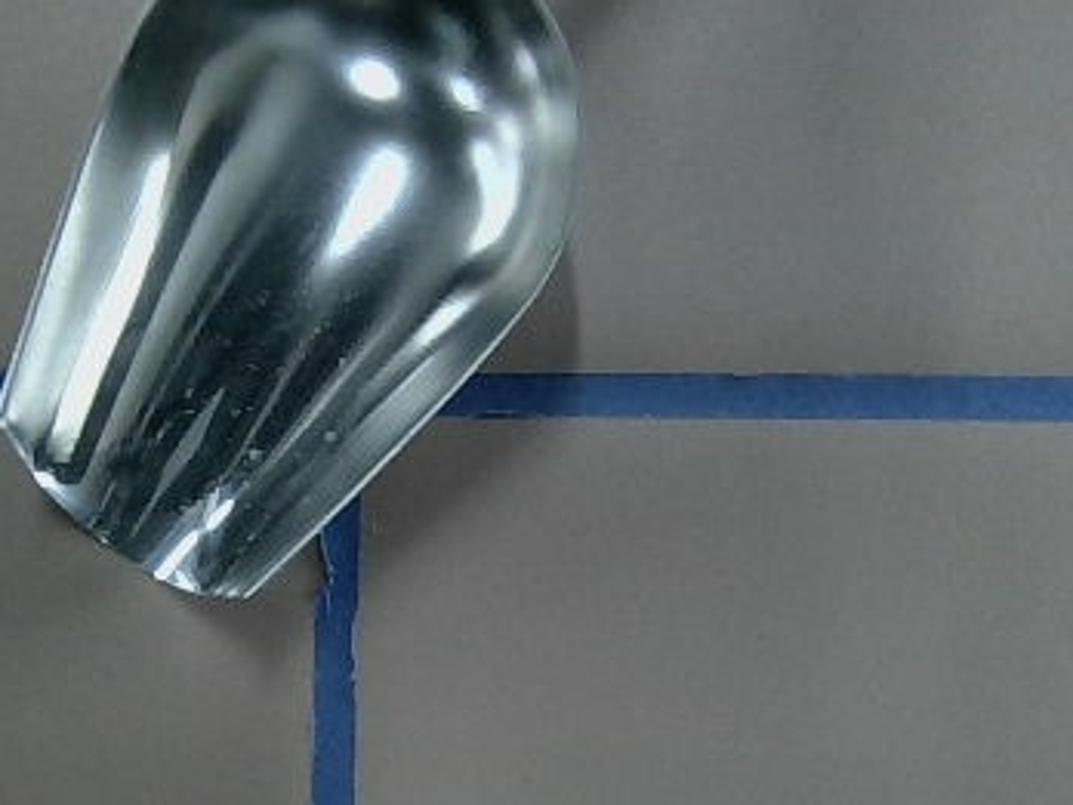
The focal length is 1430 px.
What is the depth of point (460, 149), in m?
0.295
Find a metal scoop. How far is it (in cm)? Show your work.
Pixel: (316, 208)
Endpoints: (101, 119), (534, 292)
Size in the image = √((534 - 101)² + (292 - 119)²) = 466 px
Real size ≈ 9.6 cm
Distance from the camera = focal length × real size / size in the image = 1430 × 9.6 / 466 = 29.5 cm
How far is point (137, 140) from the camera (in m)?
0.295
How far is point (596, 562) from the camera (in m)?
0.322
